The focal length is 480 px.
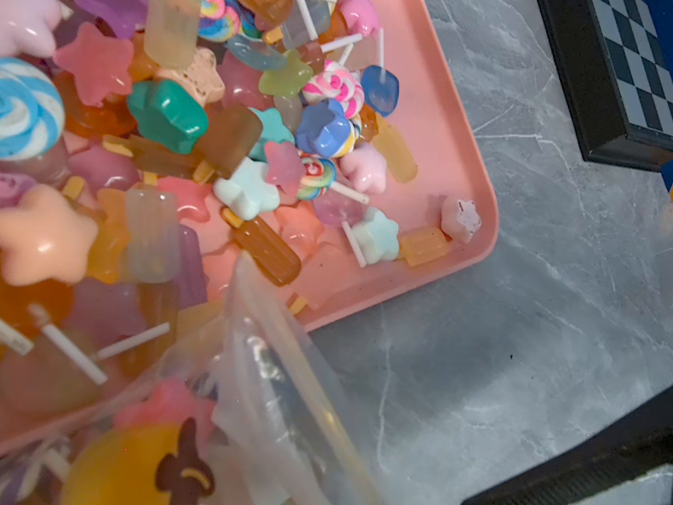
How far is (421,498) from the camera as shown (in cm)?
19.8

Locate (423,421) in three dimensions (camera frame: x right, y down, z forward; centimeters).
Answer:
(4.0, 7.3, 21.1)

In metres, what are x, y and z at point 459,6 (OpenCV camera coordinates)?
(0.086, -0.157, 0.326)

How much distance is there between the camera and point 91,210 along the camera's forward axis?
0.16 m

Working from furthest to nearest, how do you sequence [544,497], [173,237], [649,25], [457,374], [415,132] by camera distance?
[649,25], [415,132], [457,374], [173,237], [544,497]

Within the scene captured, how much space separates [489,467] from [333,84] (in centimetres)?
18.4

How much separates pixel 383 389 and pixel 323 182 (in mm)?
86

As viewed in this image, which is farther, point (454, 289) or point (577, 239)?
point (577, 239)

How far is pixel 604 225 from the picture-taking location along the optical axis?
353 millimetres

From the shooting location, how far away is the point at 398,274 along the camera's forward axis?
0.729ft

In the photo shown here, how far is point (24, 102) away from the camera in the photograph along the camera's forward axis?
15.0 centimetres

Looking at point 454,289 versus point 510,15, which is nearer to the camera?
point 454,289

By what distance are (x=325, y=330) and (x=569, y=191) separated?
0.24 m

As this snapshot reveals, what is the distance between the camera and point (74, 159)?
6.36 inches

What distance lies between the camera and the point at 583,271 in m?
0.32

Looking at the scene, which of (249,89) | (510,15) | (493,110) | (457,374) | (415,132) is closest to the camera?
(249,89)

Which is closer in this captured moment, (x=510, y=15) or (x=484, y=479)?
(x=484, y=479)

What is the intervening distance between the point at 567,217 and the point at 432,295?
0.16 metres

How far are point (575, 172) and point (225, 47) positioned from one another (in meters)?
0.28

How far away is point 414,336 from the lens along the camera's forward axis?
0.22m

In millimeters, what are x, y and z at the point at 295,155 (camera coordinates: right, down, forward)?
(-14, -34, 192)

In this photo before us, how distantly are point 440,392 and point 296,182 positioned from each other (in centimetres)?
11.2

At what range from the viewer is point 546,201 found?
12.46 inches
